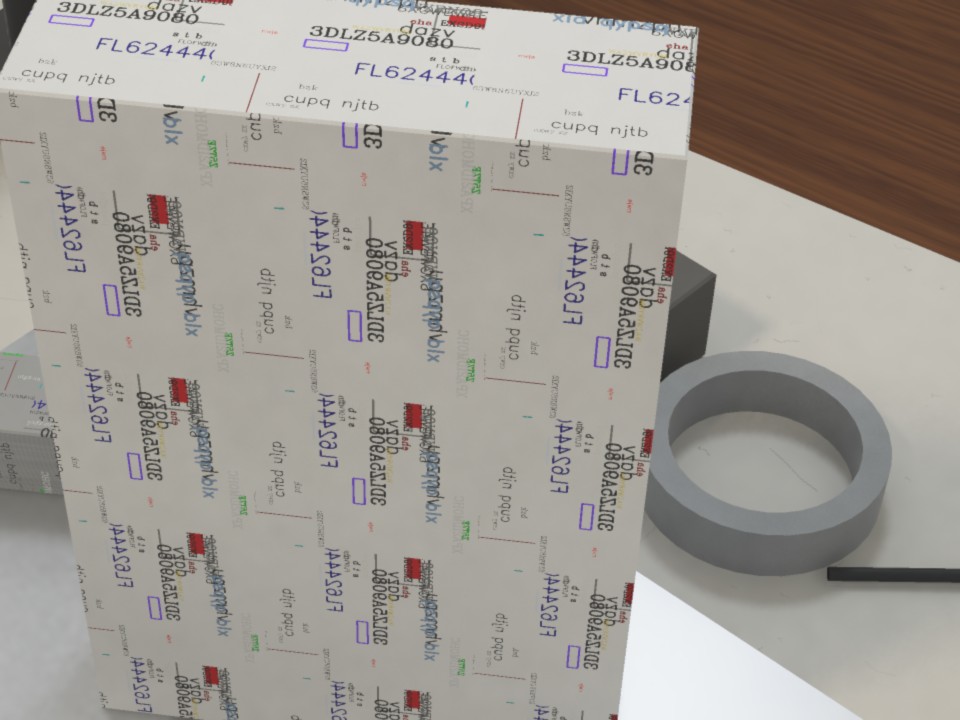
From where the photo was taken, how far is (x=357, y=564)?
2.116 feet

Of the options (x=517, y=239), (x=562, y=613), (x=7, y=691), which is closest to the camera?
(x=517, y=239)

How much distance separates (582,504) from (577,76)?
0.14 m

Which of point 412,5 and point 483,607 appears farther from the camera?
point 483,607

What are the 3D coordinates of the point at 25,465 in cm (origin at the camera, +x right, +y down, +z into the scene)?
(-17.5, 4.1, 78.0)

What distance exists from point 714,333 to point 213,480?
0.31 metres

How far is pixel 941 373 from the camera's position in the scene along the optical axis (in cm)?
85.2

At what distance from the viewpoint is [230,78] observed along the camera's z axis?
20.99 inches

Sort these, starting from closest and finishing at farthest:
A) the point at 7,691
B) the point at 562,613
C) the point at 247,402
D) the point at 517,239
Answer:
the point at 517,239 → the point at 247,402 → the point at 562,613 → the point at 7,691

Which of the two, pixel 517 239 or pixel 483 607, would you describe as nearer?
pixel 517 239

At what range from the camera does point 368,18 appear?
554 mm

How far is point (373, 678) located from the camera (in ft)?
2.25

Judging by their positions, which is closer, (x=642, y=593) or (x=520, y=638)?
(x=520, y=638)

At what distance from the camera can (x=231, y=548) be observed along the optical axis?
64.7cm

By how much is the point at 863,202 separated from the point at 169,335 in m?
1.39

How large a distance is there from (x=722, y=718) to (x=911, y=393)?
0.623 feet

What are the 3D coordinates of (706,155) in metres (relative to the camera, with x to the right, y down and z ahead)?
(0.217, -0.196, 1.937)

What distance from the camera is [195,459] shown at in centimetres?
61.9

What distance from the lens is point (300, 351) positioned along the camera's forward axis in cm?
58.1

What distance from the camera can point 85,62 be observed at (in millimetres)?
537

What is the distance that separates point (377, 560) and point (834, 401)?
0.24 m

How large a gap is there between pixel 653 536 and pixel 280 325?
0.26 meters

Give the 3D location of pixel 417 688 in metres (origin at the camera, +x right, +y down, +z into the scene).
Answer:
(-0.021, 0.112, 0.687)
